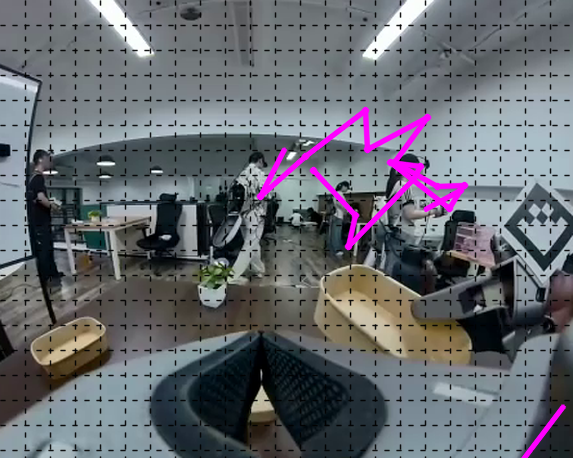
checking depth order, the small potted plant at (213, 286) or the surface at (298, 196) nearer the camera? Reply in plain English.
Looking at the small potted plant at (213, 286) and the surface at (298, 196), the camera sits closer to the small potted plant at (213, 286).
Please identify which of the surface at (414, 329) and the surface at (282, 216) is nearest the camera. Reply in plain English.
In this photo, of the surface at (414, 329) and the surface at (282, 216), the one closer to the camera is the surface at (414, 329).
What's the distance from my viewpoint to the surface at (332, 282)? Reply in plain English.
The estimated depth of the surface at (332, 282) from the camera is 0.8 ft.
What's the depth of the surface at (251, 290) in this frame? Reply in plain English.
In this image, the depth of the surface at (251, 290) is roughly 2.2 ft.
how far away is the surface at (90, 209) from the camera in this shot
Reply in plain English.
The surface at (90, 209) lies at roughly 8.1 ft from the camera.
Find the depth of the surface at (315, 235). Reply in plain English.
The surface at (315, 235) appears at a camera distance of 18.8 ft.
